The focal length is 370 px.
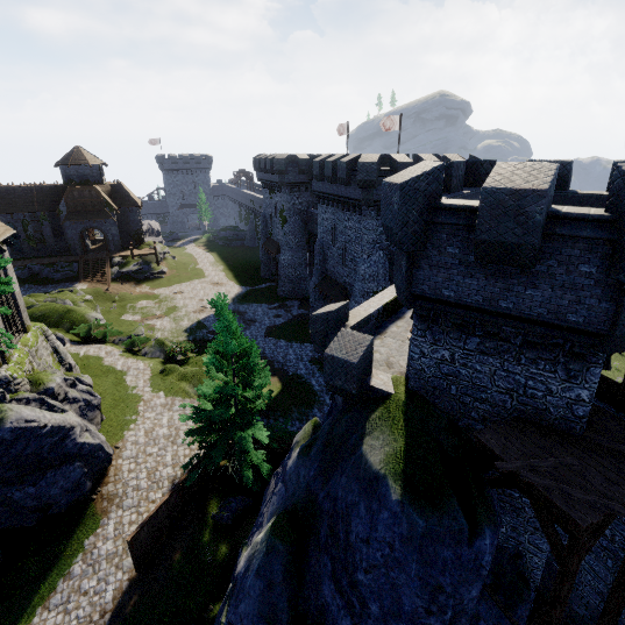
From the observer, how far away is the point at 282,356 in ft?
114

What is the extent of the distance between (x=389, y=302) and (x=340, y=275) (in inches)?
598

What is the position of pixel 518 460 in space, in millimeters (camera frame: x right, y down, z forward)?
(5064, 3599, 9051)

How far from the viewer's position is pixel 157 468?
21.2m

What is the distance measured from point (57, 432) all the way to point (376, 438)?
14.3m

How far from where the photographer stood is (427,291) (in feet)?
34.1

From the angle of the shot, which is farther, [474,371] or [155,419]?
[155,419]

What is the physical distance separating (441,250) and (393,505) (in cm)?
689

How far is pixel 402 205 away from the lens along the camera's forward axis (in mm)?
9422

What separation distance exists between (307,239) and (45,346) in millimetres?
30868

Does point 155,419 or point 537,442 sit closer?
point 537,442

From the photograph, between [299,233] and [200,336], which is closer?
[200,336]

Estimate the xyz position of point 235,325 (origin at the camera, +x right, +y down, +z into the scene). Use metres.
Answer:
(-3.61, 0.56, 18.01)

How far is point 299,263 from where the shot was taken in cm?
4745

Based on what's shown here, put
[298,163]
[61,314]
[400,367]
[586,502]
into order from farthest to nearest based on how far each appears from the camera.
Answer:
[298,163] → [61,314] → [400,367] → [586,502]

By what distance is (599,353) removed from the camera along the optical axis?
8728mm

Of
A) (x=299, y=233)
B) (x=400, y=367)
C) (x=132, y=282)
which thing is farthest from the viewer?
(x=132, y=282)

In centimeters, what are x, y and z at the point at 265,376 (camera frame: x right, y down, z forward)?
(-223, 309, 1859)

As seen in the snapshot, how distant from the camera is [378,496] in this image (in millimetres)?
10632

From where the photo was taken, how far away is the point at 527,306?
8909 mm

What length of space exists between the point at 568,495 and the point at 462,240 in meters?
6.24

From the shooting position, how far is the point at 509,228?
8.11 metres

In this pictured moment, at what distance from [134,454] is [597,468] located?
2151 centimetres
